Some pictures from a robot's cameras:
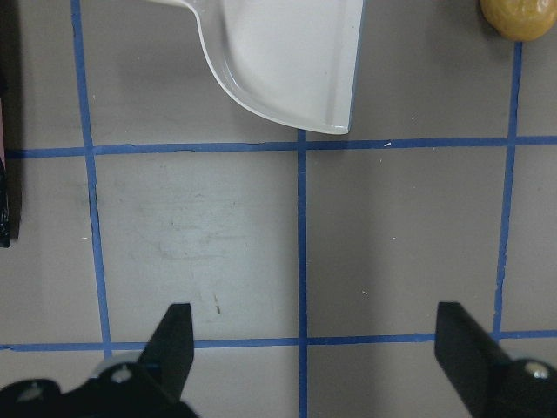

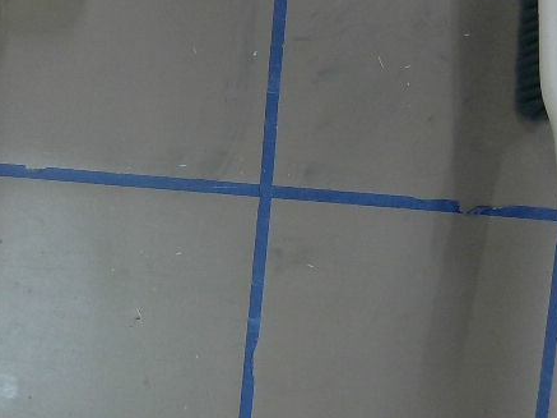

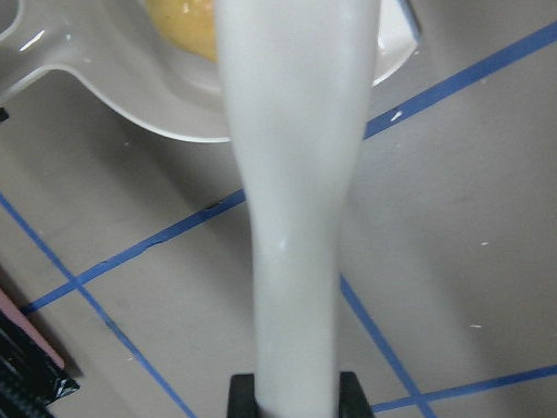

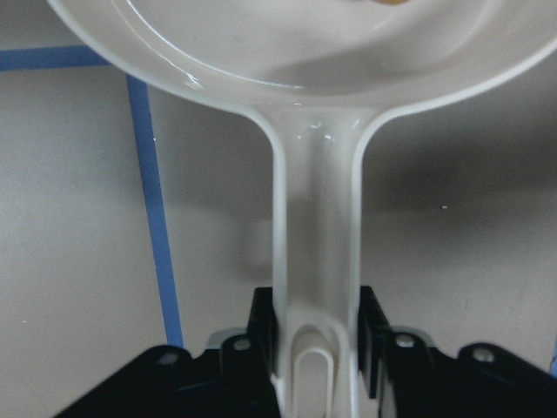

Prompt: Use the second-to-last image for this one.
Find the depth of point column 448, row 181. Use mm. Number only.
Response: 337

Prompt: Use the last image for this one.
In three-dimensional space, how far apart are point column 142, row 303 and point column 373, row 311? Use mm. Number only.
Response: 150

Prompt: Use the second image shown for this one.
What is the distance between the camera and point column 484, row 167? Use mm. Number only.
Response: 477

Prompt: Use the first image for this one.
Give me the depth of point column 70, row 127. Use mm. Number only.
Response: 453

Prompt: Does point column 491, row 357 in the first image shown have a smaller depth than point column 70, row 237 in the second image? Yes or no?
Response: Yes.

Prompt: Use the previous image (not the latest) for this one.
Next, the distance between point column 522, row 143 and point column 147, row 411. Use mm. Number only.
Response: 464

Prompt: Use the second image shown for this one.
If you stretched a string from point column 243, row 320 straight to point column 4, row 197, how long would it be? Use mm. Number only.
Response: 214

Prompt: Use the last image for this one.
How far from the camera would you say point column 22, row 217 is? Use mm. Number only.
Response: 222

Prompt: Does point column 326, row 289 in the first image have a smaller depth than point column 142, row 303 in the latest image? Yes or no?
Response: No.

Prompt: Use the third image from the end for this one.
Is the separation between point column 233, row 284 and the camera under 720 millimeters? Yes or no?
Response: Yes.

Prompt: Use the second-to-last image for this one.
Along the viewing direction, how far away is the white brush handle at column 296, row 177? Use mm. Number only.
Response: 127

